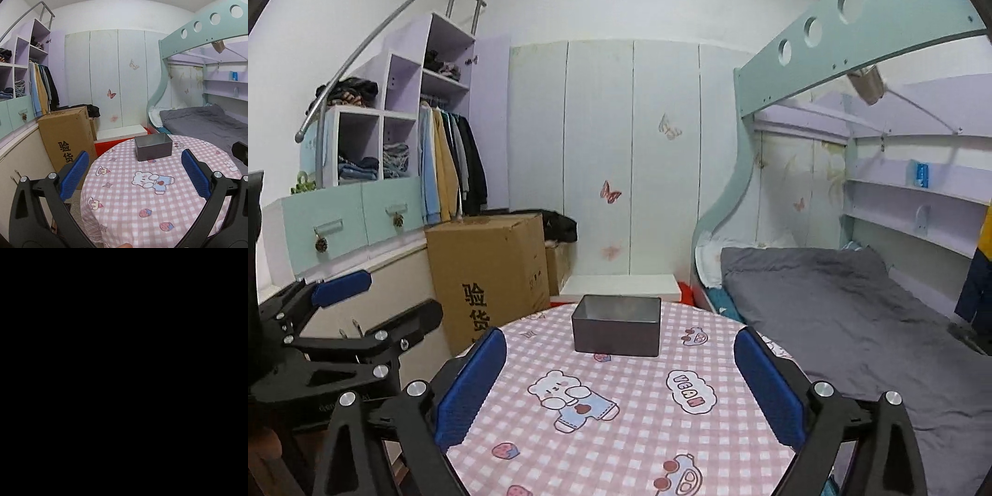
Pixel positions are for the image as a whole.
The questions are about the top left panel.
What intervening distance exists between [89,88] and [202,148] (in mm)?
1456

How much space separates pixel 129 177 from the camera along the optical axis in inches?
14.27

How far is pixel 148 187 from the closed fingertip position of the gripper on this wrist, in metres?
0.246

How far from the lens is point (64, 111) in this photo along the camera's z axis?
102.8 cm

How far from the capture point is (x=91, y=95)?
1.519m

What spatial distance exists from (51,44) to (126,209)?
185.0cm

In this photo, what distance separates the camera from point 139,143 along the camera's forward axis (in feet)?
1.691

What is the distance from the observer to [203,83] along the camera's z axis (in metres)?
1.694

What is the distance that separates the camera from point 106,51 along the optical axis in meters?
1.367

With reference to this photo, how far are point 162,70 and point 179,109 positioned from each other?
637mm

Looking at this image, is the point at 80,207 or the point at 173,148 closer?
the point at 80,207

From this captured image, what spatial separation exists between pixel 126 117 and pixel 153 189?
56.12 inches

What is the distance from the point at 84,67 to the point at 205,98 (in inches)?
81.94

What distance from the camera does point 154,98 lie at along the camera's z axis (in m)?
1.643

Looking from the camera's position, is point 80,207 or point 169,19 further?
point 169,19

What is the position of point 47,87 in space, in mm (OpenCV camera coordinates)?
(-894, -401, 1100)

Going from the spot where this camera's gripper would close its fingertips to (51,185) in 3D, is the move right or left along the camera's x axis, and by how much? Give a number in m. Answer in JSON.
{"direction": "left", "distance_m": 0.062}

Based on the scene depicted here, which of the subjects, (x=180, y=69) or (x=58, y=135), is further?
(x=180, y=69)

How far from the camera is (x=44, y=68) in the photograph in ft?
3.485

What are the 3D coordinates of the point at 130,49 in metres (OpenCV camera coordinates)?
(0.074, -1.028, 1.401)

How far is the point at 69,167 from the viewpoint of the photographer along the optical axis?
89 mm

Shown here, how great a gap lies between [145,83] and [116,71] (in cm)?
44.3

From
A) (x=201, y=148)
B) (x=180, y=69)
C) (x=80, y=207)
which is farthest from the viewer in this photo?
(x=180, y=69)

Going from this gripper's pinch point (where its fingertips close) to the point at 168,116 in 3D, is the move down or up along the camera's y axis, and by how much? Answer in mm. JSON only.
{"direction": "up", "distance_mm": 118}

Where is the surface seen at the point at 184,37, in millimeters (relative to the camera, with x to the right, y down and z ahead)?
(636, -936, 902)

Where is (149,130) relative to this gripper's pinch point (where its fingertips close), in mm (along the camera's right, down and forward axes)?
(368, 67, 1569)

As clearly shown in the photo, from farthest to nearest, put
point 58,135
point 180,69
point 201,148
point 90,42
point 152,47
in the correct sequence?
1. point 180,69
2. point 152,47
3. point 90,42
4. point 58,135
5. point 201,148
